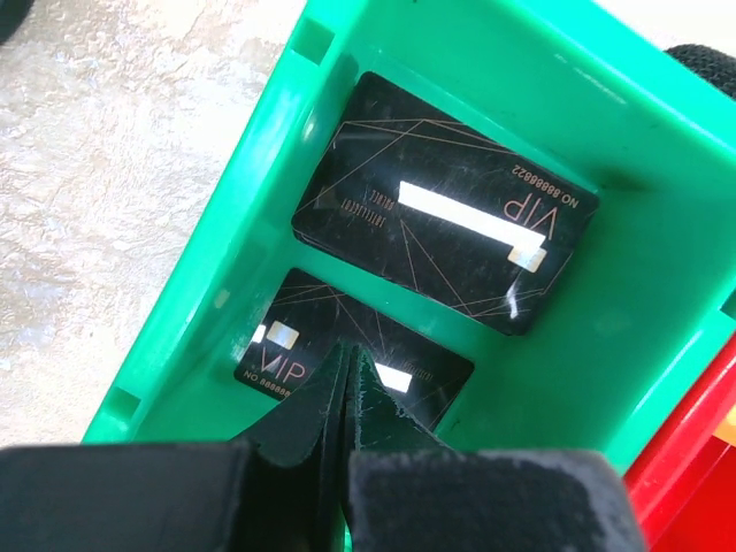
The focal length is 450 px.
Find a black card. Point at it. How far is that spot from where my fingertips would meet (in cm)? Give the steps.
Where the fingertips would meet: pixel (350, 353), depth: about 14.8 cm
Black card: pixel (418, 200), depth: about 14.3 cm
Ahead = object depth - fingertip depth = 14.3 - 14.8 = -0.5 cm
Right of the fingertips: about 2.2 cm
Down from the fingertips: about -5.0 cm
Distance = sqrt(ahead^2 + right^2 + down^2) = sqrt((-0.5)^2 + 2.2^2 + (-5.0)^2) = 5.5 cm
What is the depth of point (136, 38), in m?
0.16
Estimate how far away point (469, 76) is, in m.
0.13
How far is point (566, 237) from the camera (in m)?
0.15
